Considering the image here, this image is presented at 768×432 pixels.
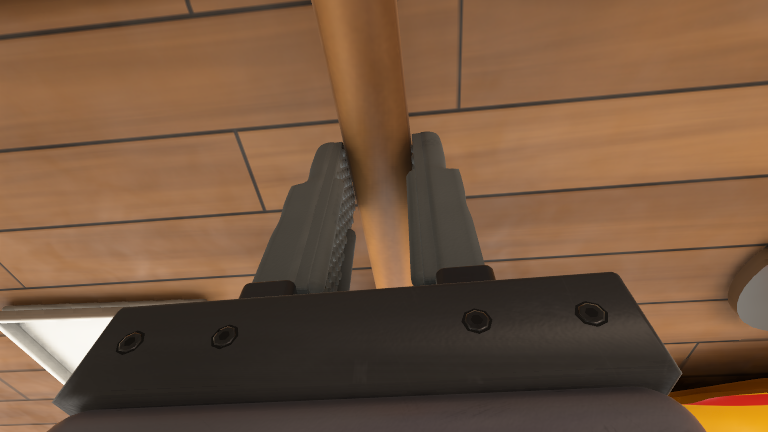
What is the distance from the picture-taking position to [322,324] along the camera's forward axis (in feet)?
0.21

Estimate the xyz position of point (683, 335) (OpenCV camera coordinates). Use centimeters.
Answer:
(26.7, 10.6, 33.3)

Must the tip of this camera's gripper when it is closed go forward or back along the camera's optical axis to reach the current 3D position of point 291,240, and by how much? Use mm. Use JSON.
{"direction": "back", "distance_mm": 54}

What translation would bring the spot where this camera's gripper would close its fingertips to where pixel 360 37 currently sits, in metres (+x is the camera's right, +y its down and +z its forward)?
(-0.006, -0.033, -0.043)

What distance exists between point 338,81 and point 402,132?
0.093 ft

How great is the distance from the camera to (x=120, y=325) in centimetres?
7.0

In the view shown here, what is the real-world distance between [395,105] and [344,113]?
0.058 feet

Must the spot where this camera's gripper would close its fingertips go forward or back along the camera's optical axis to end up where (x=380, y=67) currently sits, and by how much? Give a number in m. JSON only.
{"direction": "back", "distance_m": 0.036}

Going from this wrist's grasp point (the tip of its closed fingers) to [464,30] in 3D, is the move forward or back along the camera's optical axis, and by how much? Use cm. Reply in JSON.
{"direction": "forward", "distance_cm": 3.1}

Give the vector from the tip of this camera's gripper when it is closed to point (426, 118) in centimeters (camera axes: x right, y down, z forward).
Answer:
(2.5, -3.6, 5.9)

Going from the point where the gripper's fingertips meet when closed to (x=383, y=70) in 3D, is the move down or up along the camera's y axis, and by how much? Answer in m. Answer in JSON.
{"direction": "up", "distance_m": 0.026}

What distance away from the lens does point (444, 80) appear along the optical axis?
198 mm

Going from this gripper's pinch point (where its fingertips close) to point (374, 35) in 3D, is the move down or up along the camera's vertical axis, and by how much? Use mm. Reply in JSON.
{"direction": "up", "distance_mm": 34}

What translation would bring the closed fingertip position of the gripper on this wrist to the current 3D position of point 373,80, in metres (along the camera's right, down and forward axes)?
(-0.002, -0.023, -0.034)

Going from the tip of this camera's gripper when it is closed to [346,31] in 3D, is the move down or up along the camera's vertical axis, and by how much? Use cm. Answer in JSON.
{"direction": "up", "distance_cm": 3.5}

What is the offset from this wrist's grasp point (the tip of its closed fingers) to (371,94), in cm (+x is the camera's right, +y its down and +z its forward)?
(-0.3, -2.0, -3.2)

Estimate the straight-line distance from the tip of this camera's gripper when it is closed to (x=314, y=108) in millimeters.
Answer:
79

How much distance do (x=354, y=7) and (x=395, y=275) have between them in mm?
110

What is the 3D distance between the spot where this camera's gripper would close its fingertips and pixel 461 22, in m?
0.09

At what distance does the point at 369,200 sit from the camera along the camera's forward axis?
14.8 cm
